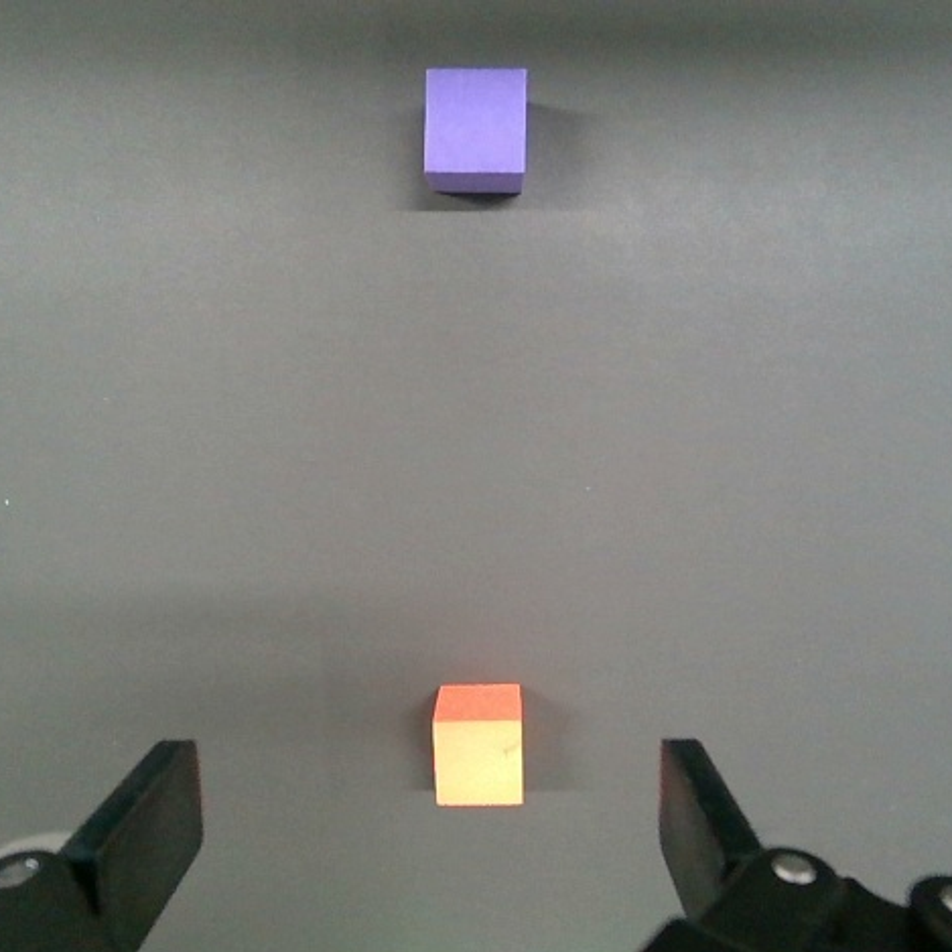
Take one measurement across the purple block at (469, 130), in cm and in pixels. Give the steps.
Actual size ≈ 6.1 cm
Edge pixels: (425, 129), (524, 132)
Size in pixels = √((524 - 425)² + (132 - 129)²) = 99 px
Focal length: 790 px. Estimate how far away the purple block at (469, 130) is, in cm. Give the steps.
Distance = focal length · actual size / size in pixels = 790 · 6.1 / 99 = 48.7 cm
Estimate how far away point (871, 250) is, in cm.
52.7
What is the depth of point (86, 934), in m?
0.095
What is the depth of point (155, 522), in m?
0.580
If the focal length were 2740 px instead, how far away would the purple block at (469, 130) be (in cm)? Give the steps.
Distance = focal length · actual size / size in pixels = 2740 · 6.1 / 99 = 168.8 cm
